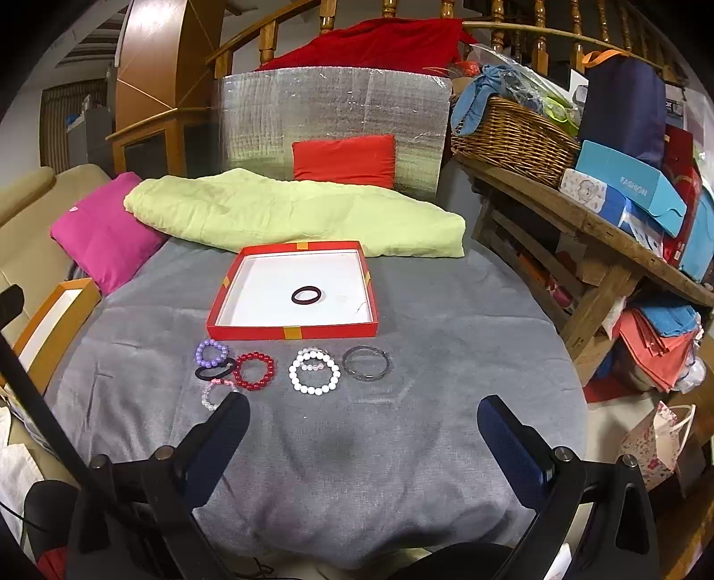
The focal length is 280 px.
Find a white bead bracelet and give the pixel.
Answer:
(313, 375)

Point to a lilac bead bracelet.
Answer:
(211, 351)

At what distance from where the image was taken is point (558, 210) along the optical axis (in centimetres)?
40.9

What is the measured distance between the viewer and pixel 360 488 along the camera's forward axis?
0.821 ft

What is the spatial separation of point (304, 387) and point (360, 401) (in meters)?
0.07

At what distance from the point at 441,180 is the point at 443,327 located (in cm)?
88.2

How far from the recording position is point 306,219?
0.60 metres

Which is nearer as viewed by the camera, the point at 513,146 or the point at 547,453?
the point at 547,453

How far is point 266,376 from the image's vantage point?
1.099 feet

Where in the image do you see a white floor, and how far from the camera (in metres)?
(271,286), 0.489 metres

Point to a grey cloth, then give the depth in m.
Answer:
(402, 469), 0.267 m

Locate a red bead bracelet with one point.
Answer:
(253, 370)

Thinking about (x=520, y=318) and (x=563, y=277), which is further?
(x=563, y=277)

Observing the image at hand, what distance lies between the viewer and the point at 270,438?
0.28 meters

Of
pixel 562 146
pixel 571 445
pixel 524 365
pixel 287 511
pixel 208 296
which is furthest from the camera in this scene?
pixel 562 146

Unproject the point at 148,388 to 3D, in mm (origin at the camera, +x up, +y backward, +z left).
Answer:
(-107, -298, 308)

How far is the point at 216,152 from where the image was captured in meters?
0.94

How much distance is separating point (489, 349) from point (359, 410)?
24.1cm

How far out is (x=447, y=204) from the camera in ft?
3.72

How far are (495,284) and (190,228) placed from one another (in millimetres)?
729

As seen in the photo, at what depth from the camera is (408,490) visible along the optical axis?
25.1 cm

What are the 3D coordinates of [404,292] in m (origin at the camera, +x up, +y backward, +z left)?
(0.043, -0.519, -0.082)

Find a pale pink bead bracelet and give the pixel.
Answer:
(210,395)
